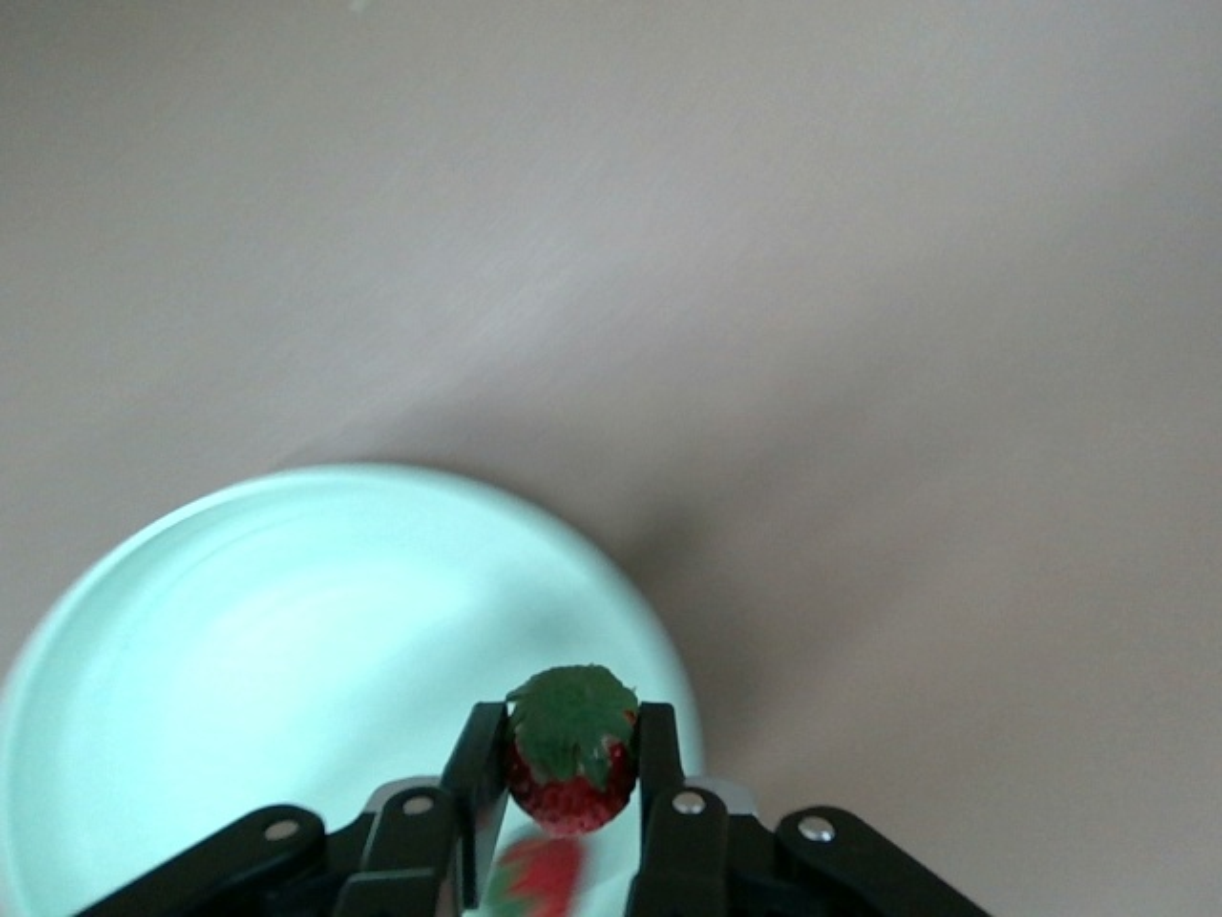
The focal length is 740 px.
A gripper closing on the strawberry at (573, 755) needs an opening of about 1.0 inches.
In this photo, of the pale mint plate at (268, 648) and the strawberry at (573, 755), the more distant one is the pale mint plate.
